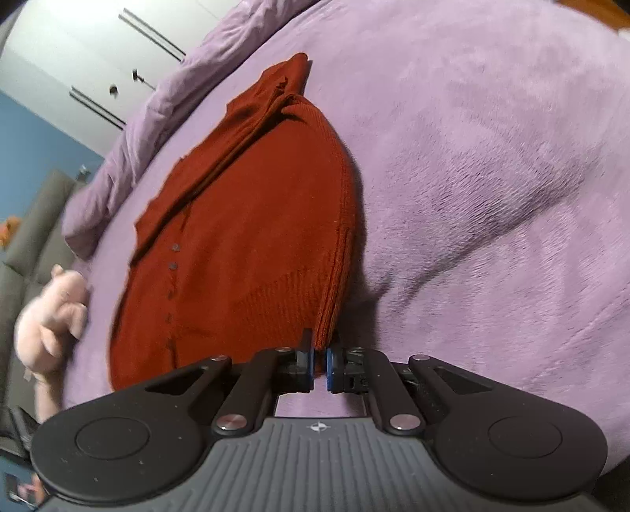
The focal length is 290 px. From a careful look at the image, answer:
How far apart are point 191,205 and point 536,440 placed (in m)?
0.420

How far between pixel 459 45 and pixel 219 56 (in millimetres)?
813

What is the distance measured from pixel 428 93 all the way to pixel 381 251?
5.11 inches

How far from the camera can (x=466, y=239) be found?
0.140 meters

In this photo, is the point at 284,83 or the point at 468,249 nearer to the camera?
the point at 468,249

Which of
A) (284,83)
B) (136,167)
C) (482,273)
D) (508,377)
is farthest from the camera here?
(136,167)

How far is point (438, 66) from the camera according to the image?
18.5 centimetres

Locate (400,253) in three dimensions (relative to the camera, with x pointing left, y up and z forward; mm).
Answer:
(-43, 7, 153)

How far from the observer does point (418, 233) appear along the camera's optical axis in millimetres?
149

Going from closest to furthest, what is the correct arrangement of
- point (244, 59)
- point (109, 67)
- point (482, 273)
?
1. point (482, 273)
2. point (244, 59)
3. point (109, 67)

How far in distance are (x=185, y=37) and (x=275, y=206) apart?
7.331ft

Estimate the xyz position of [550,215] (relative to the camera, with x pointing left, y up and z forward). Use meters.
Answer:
(-0.122, 0.027, 0.118)

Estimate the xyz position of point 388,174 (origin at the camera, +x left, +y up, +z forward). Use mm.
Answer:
(-42, 57, 172)

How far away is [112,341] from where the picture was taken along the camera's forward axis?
1.259 feet

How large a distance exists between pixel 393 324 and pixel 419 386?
79 mm

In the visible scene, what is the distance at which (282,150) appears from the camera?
10.63 inches

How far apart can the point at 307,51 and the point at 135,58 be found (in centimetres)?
210.5

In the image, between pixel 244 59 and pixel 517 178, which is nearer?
pixel 517 178

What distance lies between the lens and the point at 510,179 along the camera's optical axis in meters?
0.127

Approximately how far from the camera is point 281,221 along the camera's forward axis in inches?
8.67

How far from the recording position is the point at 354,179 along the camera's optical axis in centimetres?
19.2

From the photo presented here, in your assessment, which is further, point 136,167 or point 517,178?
point 136,167

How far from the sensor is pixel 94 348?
1.741ft
